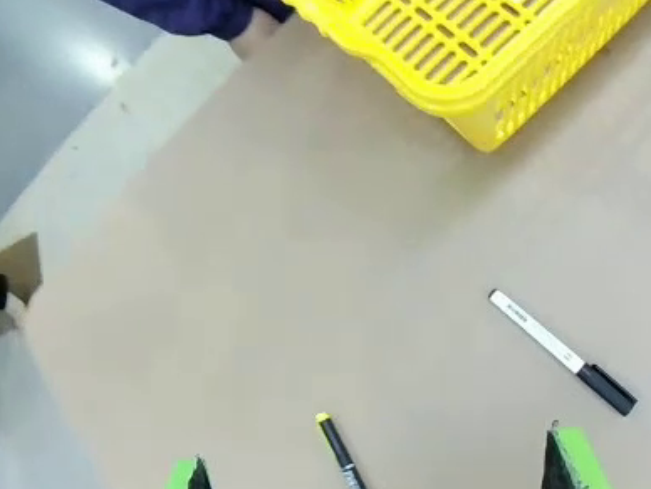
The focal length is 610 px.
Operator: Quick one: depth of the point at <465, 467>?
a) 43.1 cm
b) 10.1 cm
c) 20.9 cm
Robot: a
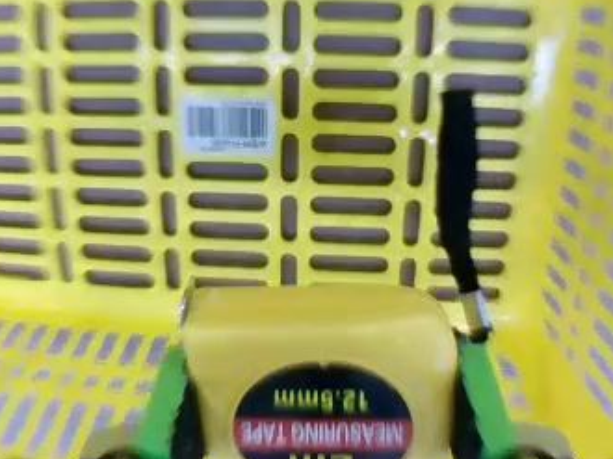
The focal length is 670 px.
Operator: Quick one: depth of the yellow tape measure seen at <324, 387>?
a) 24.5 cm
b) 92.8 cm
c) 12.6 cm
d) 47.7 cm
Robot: c
